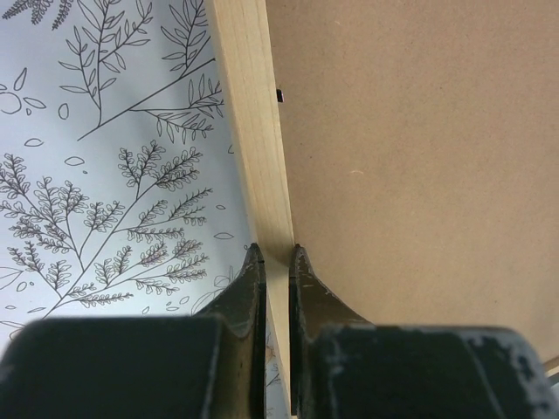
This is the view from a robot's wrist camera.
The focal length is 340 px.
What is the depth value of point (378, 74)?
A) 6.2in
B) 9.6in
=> A
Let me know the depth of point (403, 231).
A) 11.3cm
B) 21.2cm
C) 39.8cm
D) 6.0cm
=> B
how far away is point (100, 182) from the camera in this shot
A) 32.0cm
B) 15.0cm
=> B
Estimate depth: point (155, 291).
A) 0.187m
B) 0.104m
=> A
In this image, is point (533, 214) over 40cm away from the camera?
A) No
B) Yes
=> A
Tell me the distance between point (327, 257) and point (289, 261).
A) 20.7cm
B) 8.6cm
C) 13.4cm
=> B
